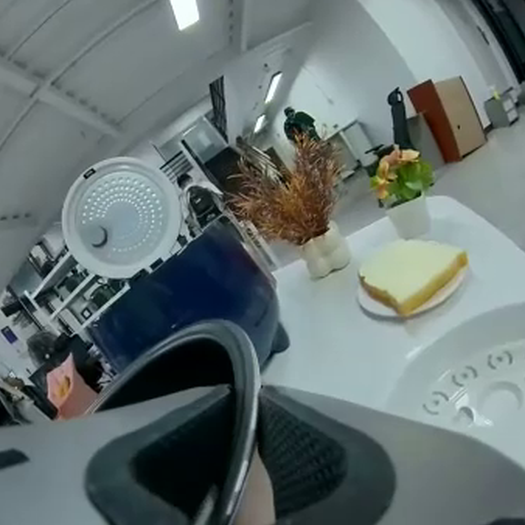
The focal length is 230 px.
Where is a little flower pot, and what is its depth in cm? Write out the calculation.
Position in the image: (326, 253)
Opposite edges: (305, 261), (345, 241)
Apparent size = sqrt((345 - 305)^2 + (261 - 241)^2) = 45 px
Physical size: about 8.7 cm
Depth = focal length * physical size / apparent size = 230 * 8.7 / 45 = 44.5 cm
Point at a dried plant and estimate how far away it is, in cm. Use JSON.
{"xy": [291, 208], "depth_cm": 39.5}
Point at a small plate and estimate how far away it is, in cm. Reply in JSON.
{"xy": [367, 303], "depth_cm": 29.2}
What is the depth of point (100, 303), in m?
2.86
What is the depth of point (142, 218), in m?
0.48
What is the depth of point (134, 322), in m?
0.24
